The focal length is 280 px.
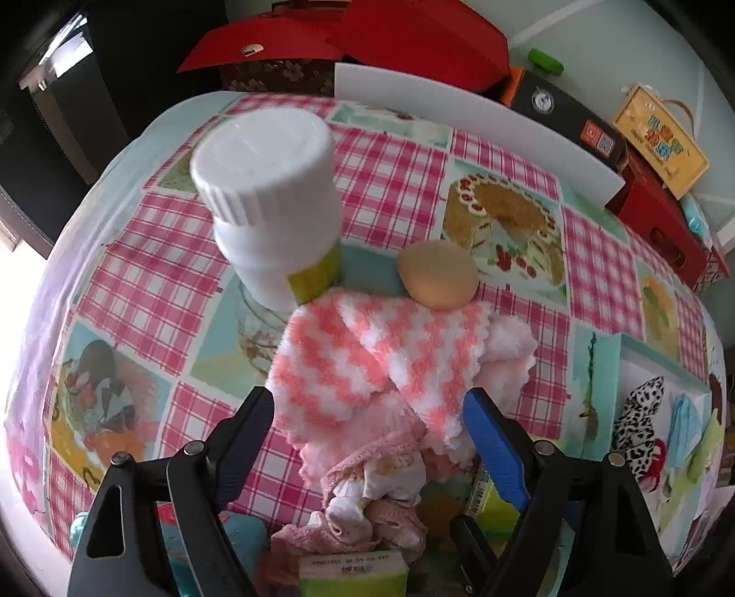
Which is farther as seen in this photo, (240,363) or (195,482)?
(240,363)

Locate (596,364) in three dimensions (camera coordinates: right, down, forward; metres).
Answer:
(0.174, 0.036, 0.158)

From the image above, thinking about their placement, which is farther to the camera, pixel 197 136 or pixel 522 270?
pixel 197 136

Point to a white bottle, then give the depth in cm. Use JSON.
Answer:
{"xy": [271, 206], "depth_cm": 7.8}

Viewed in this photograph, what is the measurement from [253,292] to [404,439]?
0.103 metres

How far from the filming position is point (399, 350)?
12.8 cm

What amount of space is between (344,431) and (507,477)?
0.075m

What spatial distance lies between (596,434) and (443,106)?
1.172 feet

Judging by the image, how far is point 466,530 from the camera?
0.095 meters

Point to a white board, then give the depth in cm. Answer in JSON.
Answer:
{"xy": [459, 120], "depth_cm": 26.3}

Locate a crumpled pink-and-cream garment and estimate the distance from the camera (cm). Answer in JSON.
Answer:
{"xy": [381, 487], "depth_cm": 10.5}

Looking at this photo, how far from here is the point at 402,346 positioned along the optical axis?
130mm

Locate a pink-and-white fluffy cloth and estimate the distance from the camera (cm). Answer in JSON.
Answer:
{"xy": [367, 362], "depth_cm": 13.4}

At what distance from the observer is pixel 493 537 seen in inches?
4.01

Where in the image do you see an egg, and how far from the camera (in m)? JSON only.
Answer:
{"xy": [437, 275], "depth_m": 0.160}

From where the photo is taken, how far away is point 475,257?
0.185 m

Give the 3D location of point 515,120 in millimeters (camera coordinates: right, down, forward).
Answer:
(173, -228, 235)

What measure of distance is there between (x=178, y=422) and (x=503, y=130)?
16.19 inches

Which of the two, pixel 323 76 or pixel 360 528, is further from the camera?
pixel 323 76

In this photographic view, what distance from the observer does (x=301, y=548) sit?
93mm

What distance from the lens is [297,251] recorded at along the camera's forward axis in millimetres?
104

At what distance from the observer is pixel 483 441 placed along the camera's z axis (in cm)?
8.9
